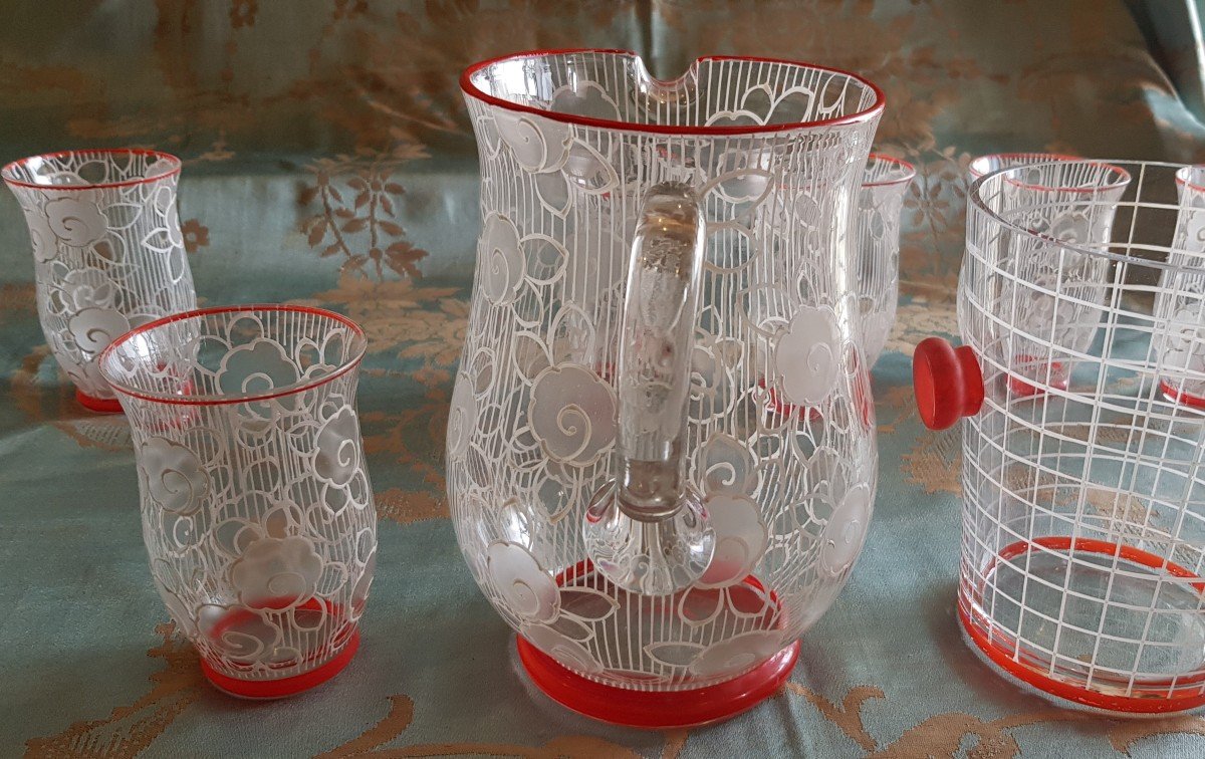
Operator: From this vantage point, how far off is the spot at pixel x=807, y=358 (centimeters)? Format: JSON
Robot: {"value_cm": 51.9}
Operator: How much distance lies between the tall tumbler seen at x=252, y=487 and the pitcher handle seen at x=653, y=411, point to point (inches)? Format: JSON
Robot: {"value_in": 6.6}
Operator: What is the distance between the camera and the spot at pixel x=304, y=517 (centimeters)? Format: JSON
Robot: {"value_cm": 57.8}
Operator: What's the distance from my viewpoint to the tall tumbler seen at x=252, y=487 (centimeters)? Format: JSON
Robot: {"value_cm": 56.8}
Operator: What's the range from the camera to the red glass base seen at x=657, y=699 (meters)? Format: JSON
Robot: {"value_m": 0.569}
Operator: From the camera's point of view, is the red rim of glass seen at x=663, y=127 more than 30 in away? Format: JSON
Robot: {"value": false}
